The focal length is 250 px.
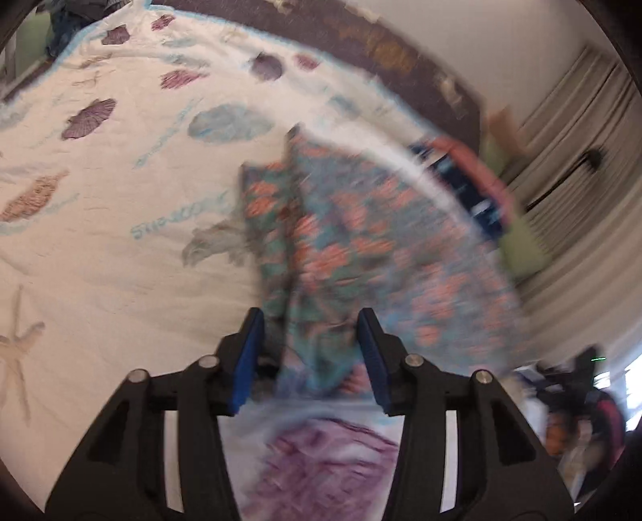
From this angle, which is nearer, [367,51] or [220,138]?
[220,138]

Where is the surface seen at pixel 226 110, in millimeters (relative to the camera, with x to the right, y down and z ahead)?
(-115, -195, 283)

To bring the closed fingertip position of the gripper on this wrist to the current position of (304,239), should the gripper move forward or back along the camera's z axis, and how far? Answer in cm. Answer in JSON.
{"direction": "forward", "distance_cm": 3.0}

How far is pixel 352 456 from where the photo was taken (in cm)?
9.9

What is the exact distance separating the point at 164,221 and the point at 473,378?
0.199 meters

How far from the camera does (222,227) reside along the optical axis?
0.541ft

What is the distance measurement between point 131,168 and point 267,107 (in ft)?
0.707

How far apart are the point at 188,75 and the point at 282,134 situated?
0.277m

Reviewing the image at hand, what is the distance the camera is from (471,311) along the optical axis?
8.85 inches

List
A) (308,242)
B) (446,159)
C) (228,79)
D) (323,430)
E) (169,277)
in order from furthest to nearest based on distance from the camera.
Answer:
1. (446,159)
2. (228,79)
3. (308,242)
4. (169,277)
5. (323,430)

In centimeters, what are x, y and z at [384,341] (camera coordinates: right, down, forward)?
(3.0, 3.5, 9.1)

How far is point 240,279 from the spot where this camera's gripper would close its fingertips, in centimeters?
4.8

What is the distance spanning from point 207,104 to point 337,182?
231 mm

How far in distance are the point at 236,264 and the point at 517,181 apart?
178.1 cm

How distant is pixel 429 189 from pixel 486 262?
171 mm

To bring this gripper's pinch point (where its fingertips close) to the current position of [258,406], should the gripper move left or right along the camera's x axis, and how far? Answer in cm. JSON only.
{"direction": "left", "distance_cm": 2.5}

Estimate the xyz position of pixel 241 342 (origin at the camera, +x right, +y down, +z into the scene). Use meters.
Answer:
(-0.026, 0.034, 0.086)

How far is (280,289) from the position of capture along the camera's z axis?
0.140 metres

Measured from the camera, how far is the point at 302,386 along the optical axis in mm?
108

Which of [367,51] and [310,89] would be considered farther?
[367,51]

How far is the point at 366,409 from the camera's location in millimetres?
120

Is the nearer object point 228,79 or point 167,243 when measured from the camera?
point 167,243

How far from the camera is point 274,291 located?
140 mm

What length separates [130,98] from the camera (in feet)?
0.871

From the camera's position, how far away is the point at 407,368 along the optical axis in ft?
0.236

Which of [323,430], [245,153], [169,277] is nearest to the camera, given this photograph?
[323,430]

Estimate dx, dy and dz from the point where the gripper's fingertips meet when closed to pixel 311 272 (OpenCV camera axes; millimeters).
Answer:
(1, -24, 16)
